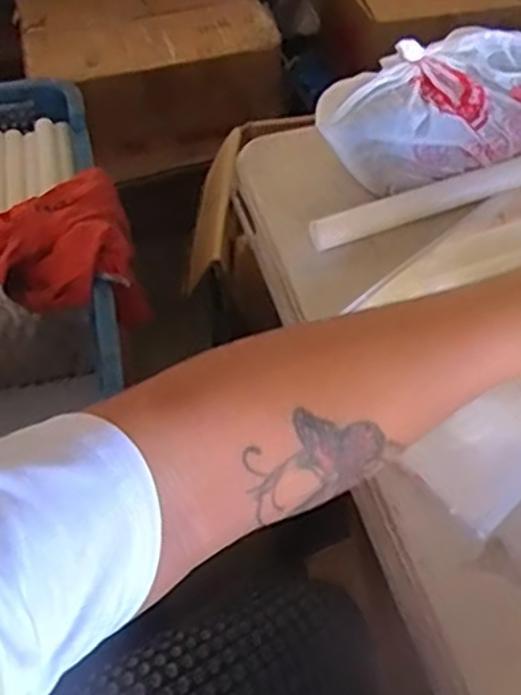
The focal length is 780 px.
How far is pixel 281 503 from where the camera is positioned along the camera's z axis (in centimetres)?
37.5

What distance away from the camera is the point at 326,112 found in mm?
588

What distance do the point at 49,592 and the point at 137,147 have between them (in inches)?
47.32

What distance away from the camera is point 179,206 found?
4.661 ft

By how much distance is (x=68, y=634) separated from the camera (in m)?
0.294

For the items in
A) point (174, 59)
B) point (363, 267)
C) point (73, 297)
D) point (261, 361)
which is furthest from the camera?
point (174, 59)

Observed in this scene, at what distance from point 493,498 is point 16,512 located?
0.285m

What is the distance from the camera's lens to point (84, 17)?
4.472ft

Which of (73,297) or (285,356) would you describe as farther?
(73,297)

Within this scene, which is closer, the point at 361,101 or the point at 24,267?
the point at 361,101

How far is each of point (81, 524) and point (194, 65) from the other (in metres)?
1.134

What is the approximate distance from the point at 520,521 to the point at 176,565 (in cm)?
20.7

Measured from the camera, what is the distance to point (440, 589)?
1.463ft

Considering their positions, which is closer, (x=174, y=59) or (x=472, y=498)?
(x=472, y=498)

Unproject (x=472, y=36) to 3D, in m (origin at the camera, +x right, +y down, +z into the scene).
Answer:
(0.167, -0.245, 0.608)

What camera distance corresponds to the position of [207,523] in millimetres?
365

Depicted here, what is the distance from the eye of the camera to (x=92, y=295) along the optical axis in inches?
30.37

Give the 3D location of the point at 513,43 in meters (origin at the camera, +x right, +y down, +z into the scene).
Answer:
(0.199, -0.240, 0.610)

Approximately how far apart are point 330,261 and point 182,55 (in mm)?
863

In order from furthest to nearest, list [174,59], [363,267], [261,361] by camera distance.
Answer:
[174,59] > [363,267] > [261,361]

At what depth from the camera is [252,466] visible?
0.362 metres

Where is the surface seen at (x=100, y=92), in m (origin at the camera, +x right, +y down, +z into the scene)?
(-0.270, -0.430, 1.271)

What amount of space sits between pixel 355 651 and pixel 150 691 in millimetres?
163
